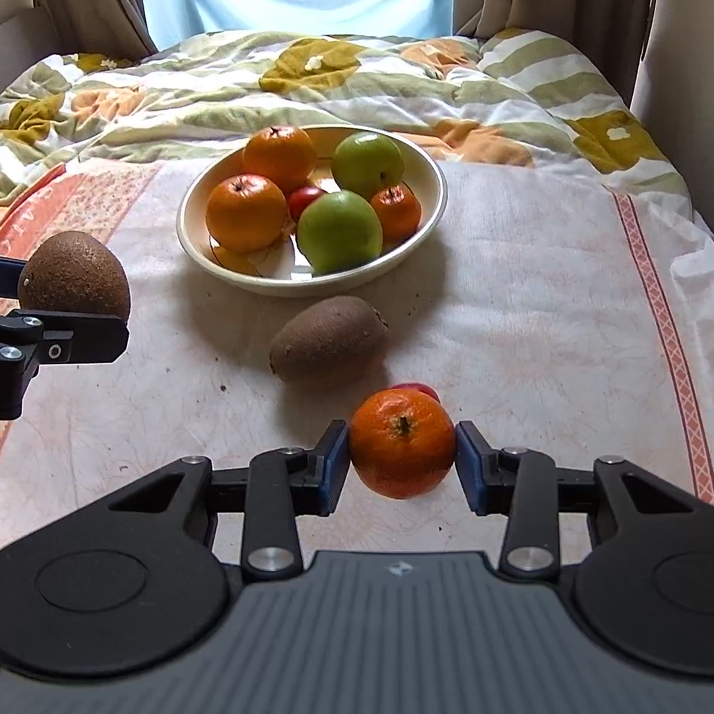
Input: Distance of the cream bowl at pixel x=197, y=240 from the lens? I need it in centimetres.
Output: 28.9 cm
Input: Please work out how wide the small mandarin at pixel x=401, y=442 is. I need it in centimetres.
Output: 3.1 cm
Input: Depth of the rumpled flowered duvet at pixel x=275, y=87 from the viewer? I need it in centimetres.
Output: 87.3 cm
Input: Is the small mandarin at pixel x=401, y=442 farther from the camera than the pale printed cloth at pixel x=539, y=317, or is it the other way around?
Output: The pale printed cloth
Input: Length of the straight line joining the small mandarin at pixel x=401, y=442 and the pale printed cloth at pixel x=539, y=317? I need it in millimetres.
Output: 188 mm
